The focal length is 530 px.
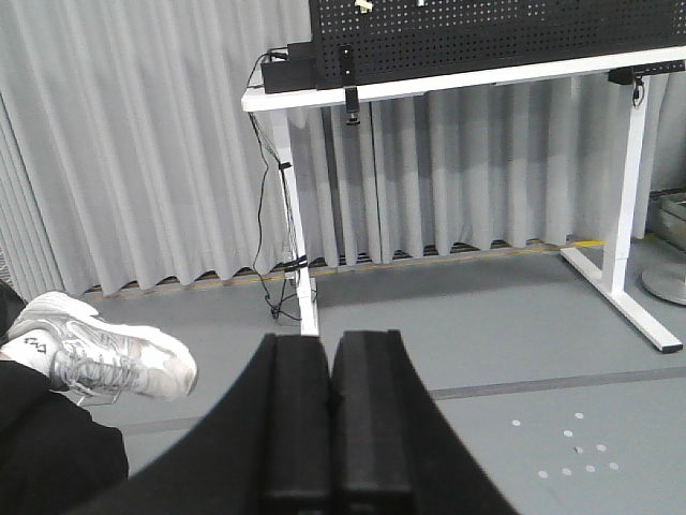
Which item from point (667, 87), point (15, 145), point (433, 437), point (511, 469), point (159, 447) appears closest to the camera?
point (433, 437)

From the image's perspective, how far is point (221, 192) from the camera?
2.104 meters

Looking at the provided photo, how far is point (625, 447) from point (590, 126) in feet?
4.173

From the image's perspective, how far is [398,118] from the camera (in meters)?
1.986

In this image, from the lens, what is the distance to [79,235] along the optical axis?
216.5 centimetres

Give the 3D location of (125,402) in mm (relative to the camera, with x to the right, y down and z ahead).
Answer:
(-613, 504, 1581)

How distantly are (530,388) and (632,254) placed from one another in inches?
38.19

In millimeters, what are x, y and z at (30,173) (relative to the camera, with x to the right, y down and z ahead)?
(-1128, -228, 1986)

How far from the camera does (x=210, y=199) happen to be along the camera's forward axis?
2072 millimetres

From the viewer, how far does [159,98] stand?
1.956 m

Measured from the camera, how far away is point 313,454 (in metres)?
0.082

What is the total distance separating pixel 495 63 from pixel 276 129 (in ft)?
2.019

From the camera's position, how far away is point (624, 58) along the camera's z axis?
1.251 metres

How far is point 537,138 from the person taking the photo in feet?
6.790

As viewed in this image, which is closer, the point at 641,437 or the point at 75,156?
the point at 641,437

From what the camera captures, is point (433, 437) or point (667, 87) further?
point (667, 87)

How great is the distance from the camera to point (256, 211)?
213.7 cm

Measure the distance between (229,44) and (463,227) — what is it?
3.857 feet

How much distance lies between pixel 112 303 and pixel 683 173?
2513 millimetres

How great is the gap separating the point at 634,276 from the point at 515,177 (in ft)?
1.835

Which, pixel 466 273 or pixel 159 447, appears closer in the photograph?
pixel 159 447

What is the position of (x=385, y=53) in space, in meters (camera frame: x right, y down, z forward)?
(0.126, -0.423, 1.235)

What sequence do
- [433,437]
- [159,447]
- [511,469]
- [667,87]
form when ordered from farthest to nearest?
[667,87] → [159,447] → [511,469] → [433,437]
